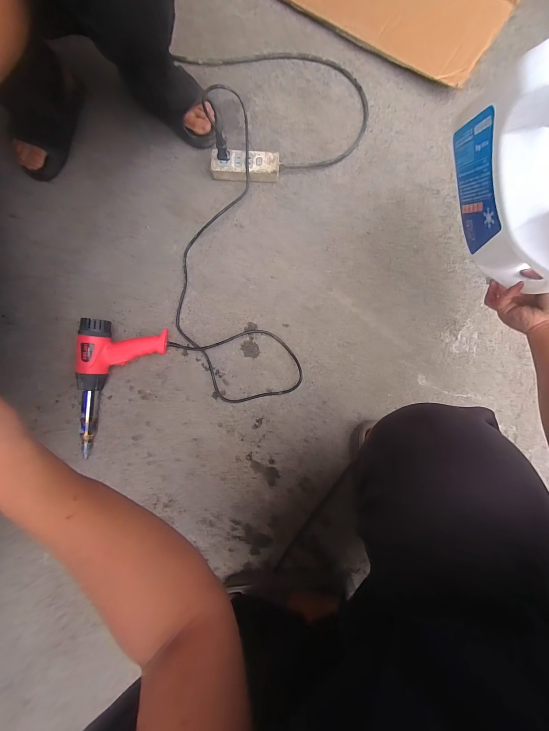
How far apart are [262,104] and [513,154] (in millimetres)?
567

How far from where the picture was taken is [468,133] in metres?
0.400

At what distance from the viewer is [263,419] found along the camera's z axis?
2.009ft

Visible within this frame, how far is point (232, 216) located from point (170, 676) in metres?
0.720

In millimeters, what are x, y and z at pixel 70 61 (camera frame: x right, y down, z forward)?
(-431, -643, 573)

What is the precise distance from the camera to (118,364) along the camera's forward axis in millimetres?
577

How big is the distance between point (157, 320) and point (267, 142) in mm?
489

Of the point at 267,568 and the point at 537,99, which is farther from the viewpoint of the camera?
the point at 267,568

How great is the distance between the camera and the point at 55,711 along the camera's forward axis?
0.533 meters

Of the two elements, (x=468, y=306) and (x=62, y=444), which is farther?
(x=468, y=306)

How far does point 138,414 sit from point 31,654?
49.7cm

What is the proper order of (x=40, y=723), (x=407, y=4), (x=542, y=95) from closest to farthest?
(x=542, y=95), (x=40, y=723), (x=407, y=4)

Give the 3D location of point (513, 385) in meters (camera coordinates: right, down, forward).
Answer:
(0.557, 0.048, 0.634)

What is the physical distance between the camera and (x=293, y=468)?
61.0 centimetres

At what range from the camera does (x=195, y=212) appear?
0.624 meters

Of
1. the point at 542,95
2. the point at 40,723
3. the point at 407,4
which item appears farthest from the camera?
the point at 407,4

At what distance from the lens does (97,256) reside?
2.037 feet

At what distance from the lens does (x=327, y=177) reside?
25.11 inches

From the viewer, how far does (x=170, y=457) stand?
0.593 meters

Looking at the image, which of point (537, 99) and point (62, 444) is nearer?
point (537, 99)

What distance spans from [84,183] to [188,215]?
0.244 meters

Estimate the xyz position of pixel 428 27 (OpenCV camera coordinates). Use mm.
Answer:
(345, -758, 608)

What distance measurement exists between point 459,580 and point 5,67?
29.12 inches
